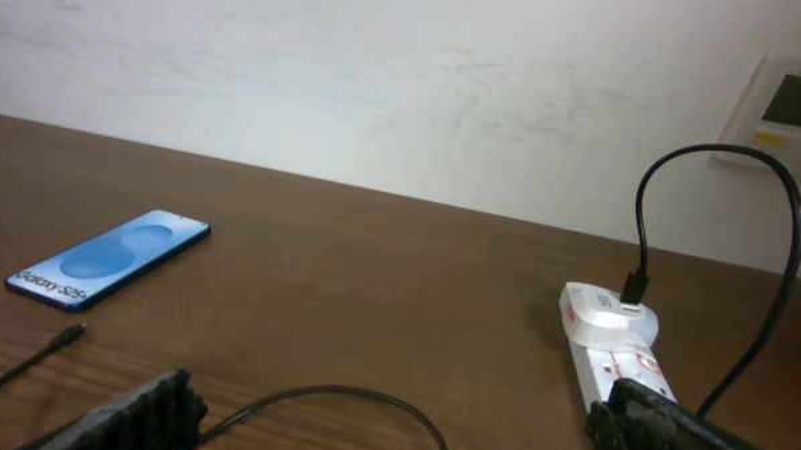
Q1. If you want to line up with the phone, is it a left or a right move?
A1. left

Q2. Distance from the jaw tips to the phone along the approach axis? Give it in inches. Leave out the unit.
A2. 9.9

